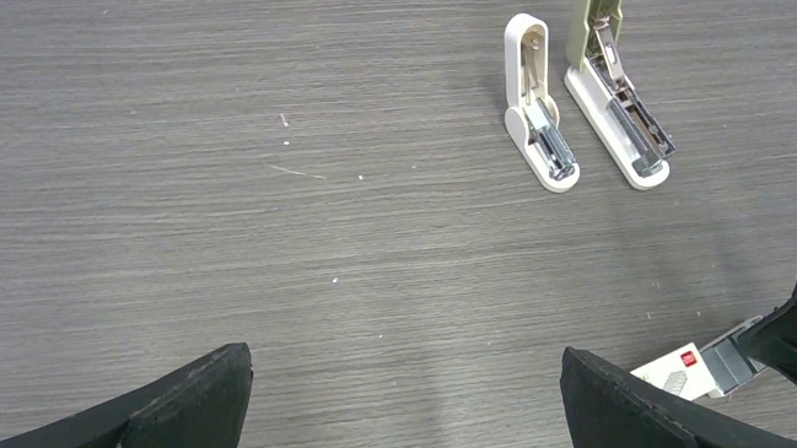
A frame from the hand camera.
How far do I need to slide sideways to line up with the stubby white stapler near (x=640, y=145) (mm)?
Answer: right 157
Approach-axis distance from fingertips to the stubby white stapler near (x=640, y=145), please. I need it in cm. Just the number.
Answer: 22
